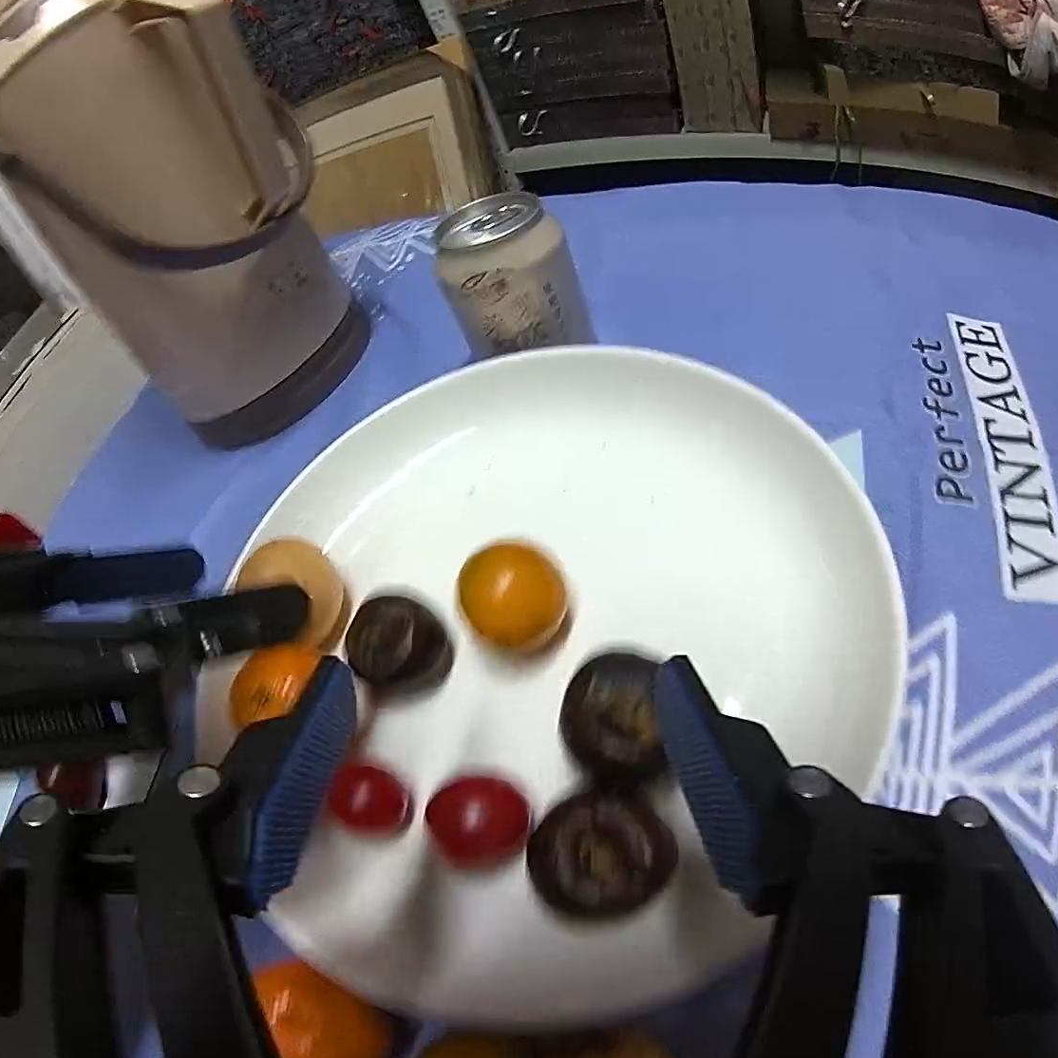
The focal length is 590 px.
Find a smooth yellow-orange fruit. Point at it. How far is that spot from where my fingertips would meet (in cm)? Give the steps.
Where the fingertips would meet: pixel (507, 683), depth ≈ 12.9 cm
Smooth yellow-orange fruit: pixel (514, 601), depth ≈ 18.7 cm
Ahead = object depth - fingertip depth = 18.7 - 12.9 = 5.8 cm
Right of the fingertips ≈ 0.3 cm
Down from the fingertips ≈ -1.1 cm
Straight-line distance = sqrt(ahead^2 + right^2 + down^2) = sqrt(5.8^2 + 0.3^2 + (-1.1)^2) = 5.9 cm
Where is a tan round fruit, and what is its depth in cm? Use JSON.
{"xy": [298, 562], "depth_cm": 22.8}
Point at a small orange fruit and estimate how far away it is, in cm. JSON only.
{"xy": [272, 683], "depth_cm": 18.5}
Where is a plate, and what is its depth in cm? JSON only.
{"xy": [699, 519], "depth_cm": 21.6}
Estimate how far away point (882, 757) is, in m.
0.121
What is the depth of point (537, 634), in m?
0.188
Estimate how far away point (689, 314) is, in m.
0.293
